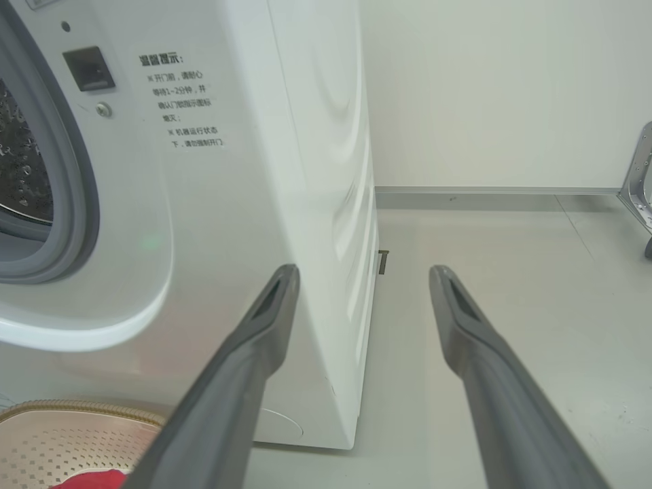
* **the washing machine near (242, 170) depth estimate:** 0.18 m
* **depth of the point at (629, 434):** 0.39 m
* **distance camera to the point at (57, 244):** 0.27 m
